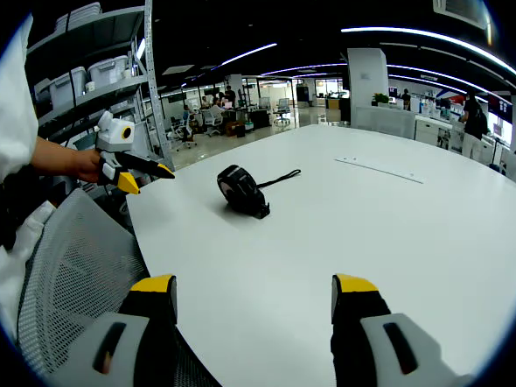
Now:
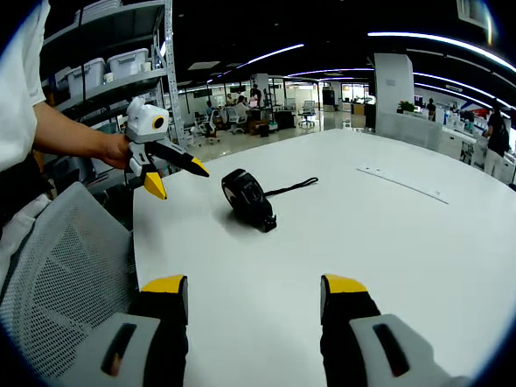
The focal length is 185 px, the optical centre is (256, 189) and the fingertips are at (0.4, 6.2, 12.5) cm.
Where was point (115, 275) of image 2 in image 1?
[126, 273]
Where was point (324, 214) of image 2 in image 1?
[311, 199]
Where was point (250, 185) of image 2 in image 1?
[245, 178]
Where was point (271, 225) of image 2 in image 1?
[265, 212]
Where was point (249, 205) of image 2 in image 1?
[246, 196]
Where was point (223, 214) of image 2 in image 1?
[219, 206]
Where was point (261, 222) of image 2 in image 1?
[257, 210]
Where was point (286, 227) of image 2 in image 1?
[279, 213]
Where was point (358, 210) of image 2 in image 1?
[341, 195]
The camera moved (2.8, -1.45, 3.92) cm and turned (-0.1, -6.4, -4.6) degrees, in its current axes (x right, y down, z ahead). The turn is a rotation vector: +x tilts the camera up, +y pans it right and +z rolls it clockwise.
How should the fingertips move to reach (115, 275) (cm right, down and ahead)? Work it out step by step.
Same point in image 1: (126, 273)
Lens distortion: too large to triangulate
Estimated depth ~ 20.7 cm
Right of the camera ~ -22.5 cm
Down from the camera ~ 13.6 cm
From the fingertips = (right, down, depth) - fingertips = (-22.5, 13.6, 20.7) - (0.4, 6.2, 12.5) = (-22.9, 7.4, 8.2) cm
Is that point where the fingertips would close? no
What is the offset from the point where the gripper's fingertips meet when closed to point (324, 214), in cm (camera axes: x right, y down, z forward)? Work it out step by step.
Same point in image 1: (311, 199)
Lens distortion: small
Corrected for the turn = (311, 199) rotated by (0.1, 6.4, 4.6) degrees = (333, 204)
Parallax in y = 204 - 214 = -10 px
Pixels from centre = 204 - 189 = 15 px
Depth = (focal length * move down - pixels from centre * move ahead) / parallax = (185 * (-1.45) - 15 * 3.92) / (-10) = (-268.25 - 58.8) / (-10) = -327.05 / (-10) = 32.7 cm
Right of the camera ~ 12.8 cm
Down from the camera ~ 4.5 cm
From the fingertips = (right, down, depth) - fingertips = (12.8, 4.5, 32.7) - (0.4, 6.2, 12.5) = (12.4, -1.7, 20.2) cm
Is that point where the fingertips would close? no
